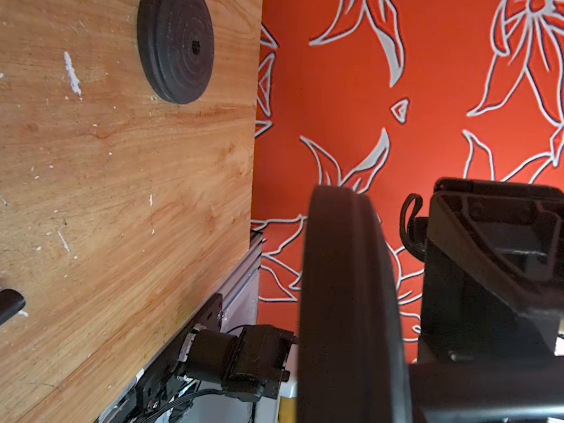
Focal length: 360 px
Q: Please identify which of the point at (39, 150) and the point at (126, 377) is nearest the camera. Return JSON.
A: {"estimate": "point at (39, 150)"}
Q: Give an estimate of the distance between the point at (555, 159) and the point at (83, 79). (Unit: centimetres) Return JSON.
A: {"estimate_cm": 72.0}
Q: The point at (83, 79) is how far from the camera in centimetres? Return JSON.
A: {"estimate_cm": 30.7}
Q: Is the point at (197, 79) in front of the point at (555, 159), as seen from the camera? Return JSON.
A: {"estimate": true}
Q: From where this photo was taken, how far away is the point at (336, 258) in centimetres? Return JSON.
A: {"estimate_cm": 7.6}
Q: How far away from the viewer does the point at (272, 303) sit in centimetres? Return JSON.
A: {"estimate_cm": 86.3}
